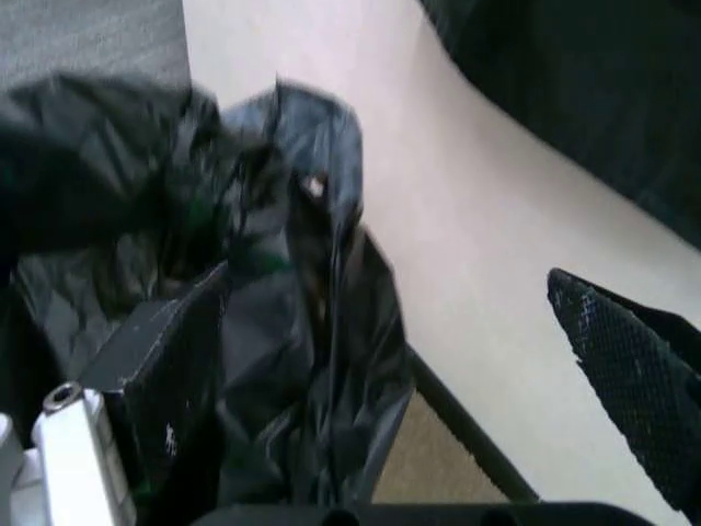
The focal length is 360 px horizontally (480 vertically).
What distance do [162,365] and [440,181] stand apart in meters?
0.348

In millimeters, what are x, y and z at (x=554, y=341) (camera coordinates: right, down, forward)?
(216, 60, 368)

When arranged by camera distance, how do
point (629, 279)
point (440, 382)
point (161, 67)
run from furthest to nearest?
point (161, 67) > point (440, 382) > point (629, 279)

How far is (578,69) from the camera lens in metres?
0.220

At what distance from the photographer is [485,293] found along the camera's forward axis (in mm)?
407

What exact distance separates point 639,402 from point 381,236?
0.413 meters

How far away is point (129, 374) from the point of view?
0.235 ft

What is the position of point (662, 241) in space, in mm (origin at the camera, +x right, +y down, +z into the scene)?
(239, -13, 267)

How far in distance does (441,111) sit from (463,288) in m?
0.165

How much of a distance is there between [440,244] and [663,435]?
0.355m

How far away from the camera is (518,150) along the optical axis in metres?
0.314

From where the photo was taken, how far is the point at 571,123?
0.771 feet

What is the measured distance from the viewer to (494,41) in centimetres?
23.8

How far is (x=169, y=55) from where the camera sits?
0.796 meters

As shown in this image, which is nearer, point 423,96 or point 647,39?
point 647,39

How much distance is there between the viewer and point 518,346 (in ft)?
1.332

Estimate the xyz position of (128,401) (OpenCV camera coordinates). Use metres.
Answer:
(-0.043, 0.020, 0.069)

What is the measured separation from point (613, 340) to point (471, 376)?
42.3cm

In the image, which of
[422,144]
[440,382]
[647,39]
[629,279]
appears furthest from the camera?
[440,382]

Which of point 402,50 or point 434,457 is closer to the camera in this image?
point 402,50

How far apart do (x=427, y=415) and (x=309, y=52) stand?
443mm

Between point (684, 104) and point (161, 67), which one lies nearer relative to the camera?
point (684, 104)

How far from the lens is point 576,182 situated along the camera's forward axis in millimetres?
293
